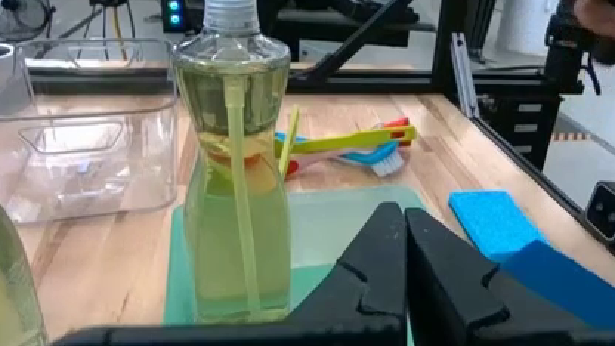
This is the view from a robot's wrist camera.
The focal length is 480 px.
<question>How far would I have to move to get from the spot at <540, 271> to the spot at <325, 209> in a straight line? I need it in inches. Number only.</question>
<answer>8.3</answer>
<question>Distance from camera to the spot at <77, 96>: does it exceed 50 in?</question>
<answer>no</answer>
<question>Is the spot at <222, 247> or is the spot at <540, 271> the farther one from the camera?</question>
<answer>spot at <540, 271></answer>
<question>What distance separates the spot at <65, 265> from the camera? I need it in inches. Number only.</question>
<answer>15.9</answer>
<question>Is the gap between the camera and the spot at <466, 255> smaller than 1 in?</question>
<answer>no</answer>
<question>Distance from camera to the spot at <325, 209>: does it exceed 40 in?</question>
<answer>no</answer>
<question>What is the true 3D distance from the spot at <222, 247> to the spot at <65, 265>? I need it in inches. Number only.</question>
<answer>7.3</answer>
<question>Measure how far the spot at <77, 96> and the spot at <466, 255> are from each other. I need it in inches. Number only.</question>
<answer>28.8</answer>
